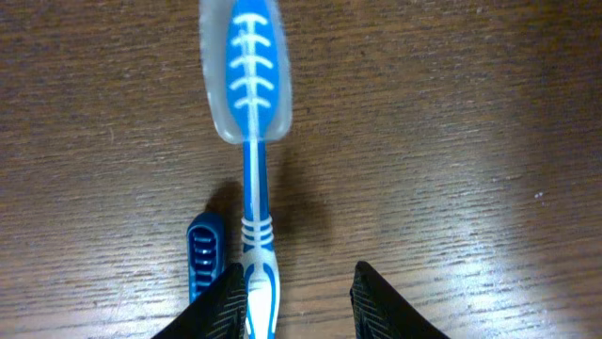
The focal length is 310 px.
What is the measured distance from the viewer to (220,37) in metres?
0.085

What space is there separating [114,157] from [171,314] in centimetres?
6.4

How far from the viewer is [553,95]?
0.301 ft

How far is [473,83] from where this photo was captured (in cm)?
9.1

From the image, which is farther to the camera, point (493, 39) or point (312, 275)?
point (312, 275)

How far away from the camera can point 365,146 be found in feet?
0.320

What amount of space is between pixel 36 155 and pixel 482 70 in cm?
14.4

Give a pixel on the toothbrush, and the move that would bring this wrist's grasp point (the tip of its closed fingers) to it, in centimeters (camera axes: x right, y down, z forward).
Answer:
[251, 169], offset (-1.4, -3.4, -0.5)

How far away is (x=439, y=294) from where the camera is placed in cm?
11.3

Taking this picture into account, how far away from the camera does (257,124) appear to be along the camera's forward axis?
0.286ft

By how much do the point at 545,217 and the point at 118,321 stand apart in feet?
0.533

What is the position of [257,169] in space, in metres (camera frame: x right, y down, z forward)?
(-0.013, 0.000, 0.090)

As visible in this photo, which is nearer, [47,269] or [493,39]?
[493,39]

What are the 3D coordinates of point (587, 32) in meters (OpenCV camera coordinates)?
(0.081, -0.039, 0.086)

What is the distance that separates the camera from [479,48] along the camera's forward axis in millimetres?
88

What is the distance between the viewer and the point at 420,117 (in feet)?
0.309

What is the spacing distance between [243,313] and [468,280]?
0.267 ft
